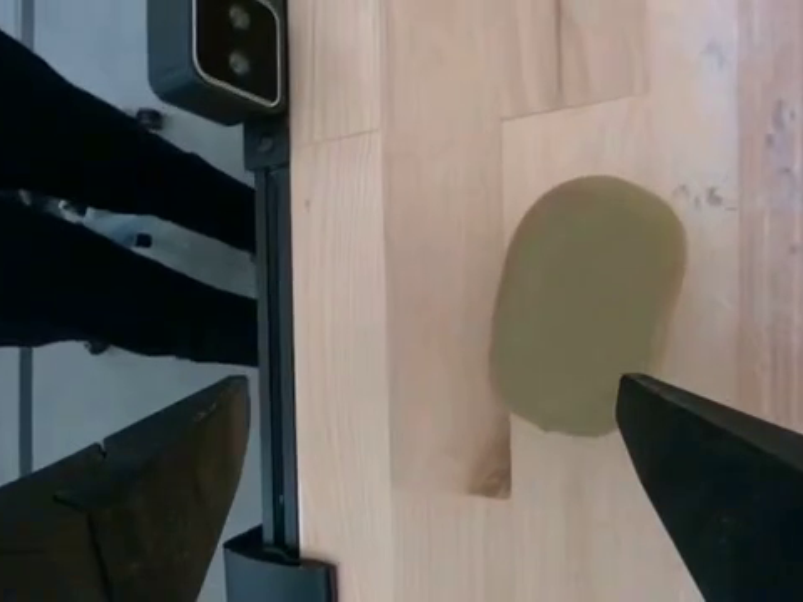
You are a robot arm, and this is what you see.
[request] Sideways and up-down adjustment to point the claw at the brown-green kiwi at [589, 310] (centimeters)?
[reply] right 4.2 / up 0.7
